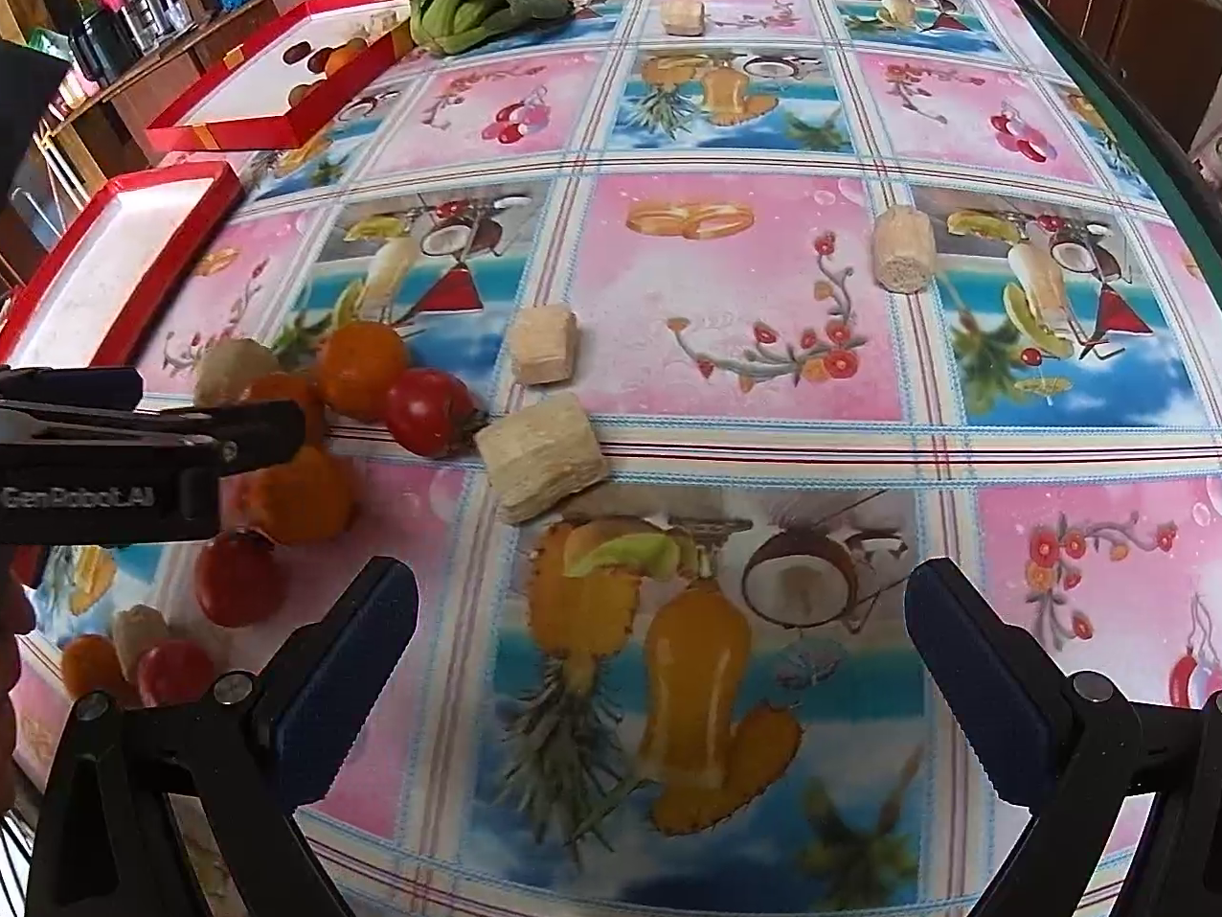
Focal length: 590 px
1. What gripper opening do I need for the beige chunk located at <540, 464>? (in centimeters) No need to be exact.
That'd be about 3 cm.
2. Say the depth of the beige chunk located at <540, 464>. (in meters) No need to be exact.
Roughly 0.16 m.
